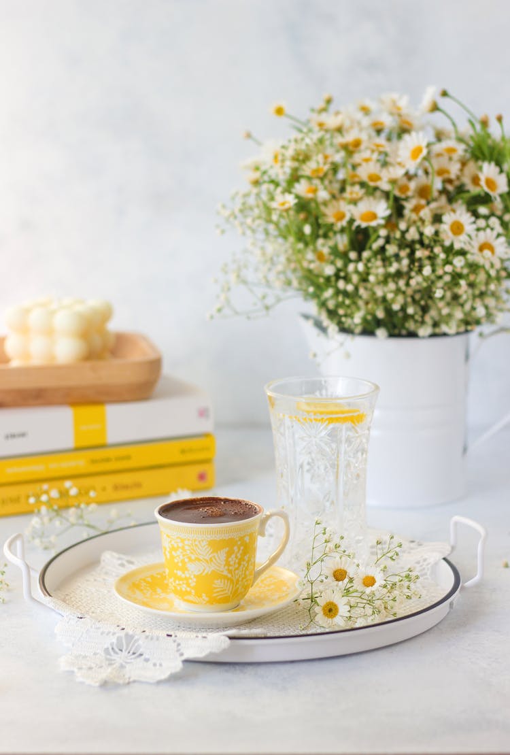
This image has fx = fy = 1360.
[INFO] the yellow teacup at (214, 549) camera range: 86cm
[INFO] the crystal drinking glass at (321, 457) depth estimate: 95cm
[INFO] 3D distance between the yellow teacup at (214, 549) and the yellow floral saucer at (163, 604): 6cm
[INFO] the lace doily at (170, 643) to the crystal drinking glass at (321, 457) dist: 19cm
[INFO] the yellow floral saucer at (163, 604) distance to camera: 88cm
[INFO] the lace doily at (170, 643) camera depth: 83cm
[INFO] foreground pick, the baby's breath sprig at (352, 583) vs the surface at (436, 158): the baby's breath sprig at (352, 583)
